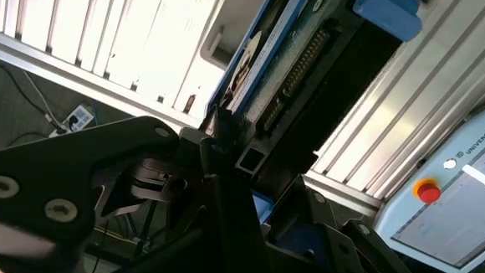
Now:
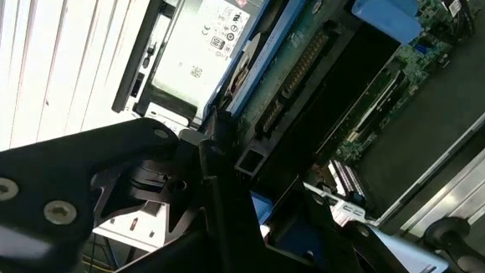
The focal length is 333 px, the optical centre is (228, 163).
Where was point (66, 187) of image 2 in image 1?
on the gripper
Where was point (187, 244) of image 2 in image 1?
on the gripper
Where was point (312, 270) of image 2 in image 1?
on the gripper
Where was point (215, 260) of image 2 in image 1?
on the gripper
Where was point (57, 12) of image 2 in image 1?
out of view
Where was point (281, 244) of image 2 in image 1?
on the gripper
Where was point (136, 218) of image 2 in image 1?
[194, 94]
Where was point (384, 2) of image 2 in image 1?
moved
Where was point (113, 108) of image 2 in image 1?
out of view
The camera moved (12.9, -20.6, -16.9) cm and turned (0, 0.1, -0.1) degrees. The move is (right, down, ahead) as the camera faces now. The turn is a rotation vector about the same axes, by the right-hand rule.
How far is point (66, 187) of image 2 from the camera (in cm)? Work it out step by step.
Match in image 1: it moves with the camera, so can't triangulate
Depth by eye ≈ 7.3 cm
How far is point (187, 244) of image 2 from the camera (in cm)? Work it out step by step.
Match in image 1: it moves with the camera, so can't triangulate
Depth by eye ≈ 7.9 cm
